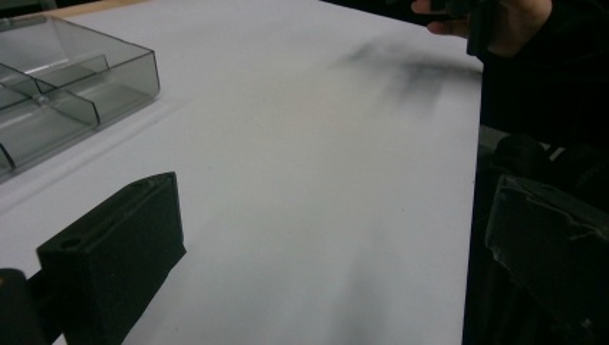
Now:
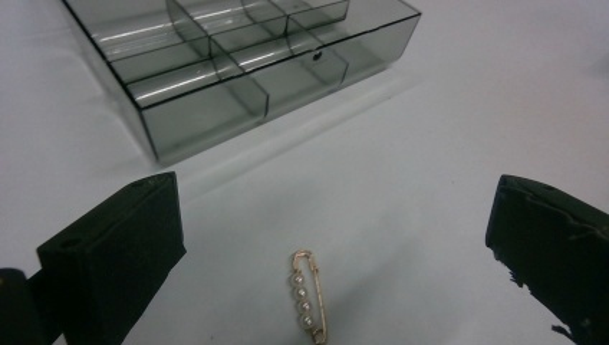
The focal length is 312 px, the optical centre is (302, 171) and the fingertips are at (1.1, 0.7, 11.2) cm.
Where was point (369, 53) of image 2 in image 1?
[132, 91]
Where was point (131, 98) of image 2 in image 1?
out of view
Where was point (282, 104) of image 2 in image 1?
[41, 152]
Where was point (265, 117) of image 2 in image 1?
[15, 167]
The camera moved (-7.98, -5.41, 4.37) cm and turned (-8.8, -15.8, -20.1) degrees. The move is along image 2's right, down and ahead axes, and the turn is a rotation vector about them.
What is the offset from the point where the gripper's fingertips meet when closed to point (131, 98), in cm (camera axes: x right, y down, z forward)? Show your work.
Match in image 1: out of view, so can't triangulate
Depth by eye ~ 11.9 cm
Right of the camera = (x - centre x) * depth / focal length = (131 - 302) * 11.9 / 312 = -6.5 cm
Down from the camera = (y - centre y) * depth / focal length = (98 - 171) * 11.9 / 312 = -2.8 cm
From the fingertips = (right, down, depth) - fingertips = (-6.5, -2.8, 11.9) - (1.1, 0.7, 11.2) = (-7.6, -3.5, 0.7) cm
Between the fingers? no
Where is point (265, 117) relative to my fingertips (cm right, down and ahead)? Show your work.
Match in image 1: (15, 167)
Lens distortion: small
With the camera's turn undone = (15, 167) rotated by (8.8, 15.8, 20.1) degrees = (159, 53)
Parallax in x = 159 - 265 = -106 px
Pixels from centre = 159 - 302 = -143 px
Depth = (focal length * move right - pixels from centre * move ahead) / parallax = (312 * (-7.98) - (-143) * 4.37) / (-106) = (-2489.76 - (-624.91)) / (-106) = -1864.85 / (-106) = 17.6 cm
Right of the camera = (x - centre x) * depth / focal length = (265 - 302) * 17.6 / 312 = -2.1 cm
Down from the camera = (y - centre y) * depth / focal length = (117 - 171) * 17.6 / 312 = -3.0 cm
From the fingertips = (right, down, depth) - fingertips = (-2.1, -3.0, 17.6) - (1.1, 0.7, 11.2) = (-3.2, -3.7, 6.4) cm
Between the fingers? no
